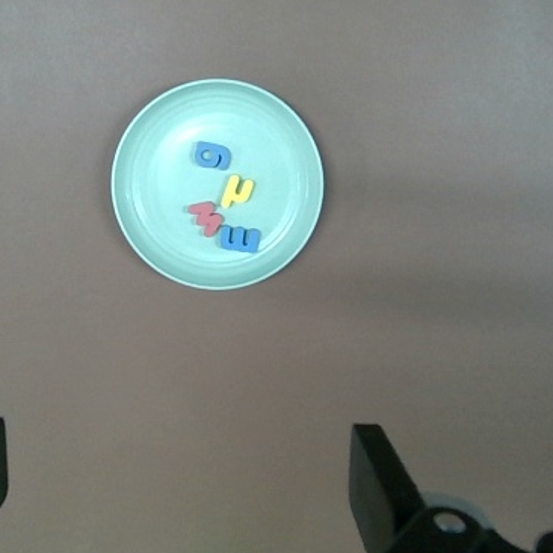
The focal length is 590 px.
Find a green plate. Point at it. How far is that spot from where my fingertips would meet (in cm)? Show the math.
Where the fingertips would meet: pixel (179, 453), depth ≈ 16.4 cm
Green plate: pixel (213, 135), depth ≈ 56.3 cm
Ahead = object depth - fingertip depth = 56.3 - 16.4 = 39.9 cm
Right of the fingertips ≈ 0.8 cm
Down from the fingertips ≈ -15.5 cm
Distance = √(ahead² + right² + down²) = √(39.9² + 0.8² + (-15.5)²) = 42.8 cm
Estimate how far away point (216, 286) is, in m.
0.570
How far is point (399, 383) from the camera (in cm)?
61.6
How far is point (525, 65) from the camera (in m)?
0.549
